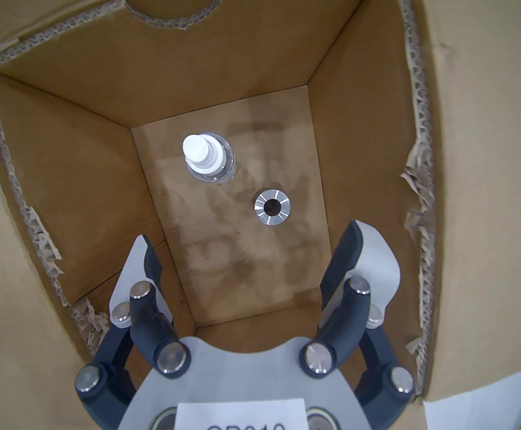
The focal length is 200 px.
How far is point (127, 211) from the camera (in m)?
0.200
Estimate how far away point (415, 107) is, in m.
0.099
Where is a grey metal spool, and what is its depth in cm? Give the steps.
Pixel: (272, 206)
Edges: (254, 207), (290, 207)
Size in the image = 290 − 254 = 36 px
True size ≈ 4.0 cm
Depth = focal length × true size ÷ size in the image = 200 × 4.0 ÷ 36 = 22.2 cm
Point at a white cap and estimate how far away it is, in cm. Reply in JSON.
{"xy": [205, 156], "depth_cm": 11.5}
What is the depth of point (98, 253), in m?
0.153
